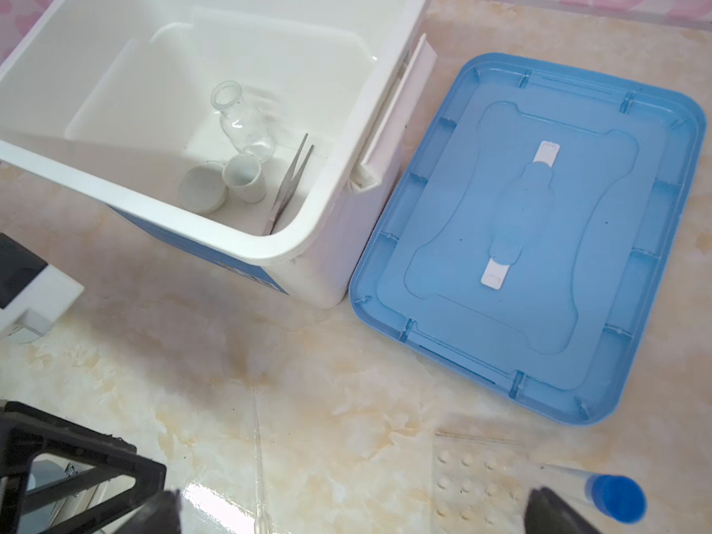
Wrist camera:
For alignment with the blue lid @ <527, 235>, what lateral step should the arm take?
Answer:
Right: 175 mm
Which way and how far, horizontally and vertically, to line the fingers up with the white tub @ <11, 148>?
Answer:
Left: 245 mm, then up: 68 mm
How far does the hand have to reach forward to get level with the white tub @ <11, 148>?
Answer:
222 mm
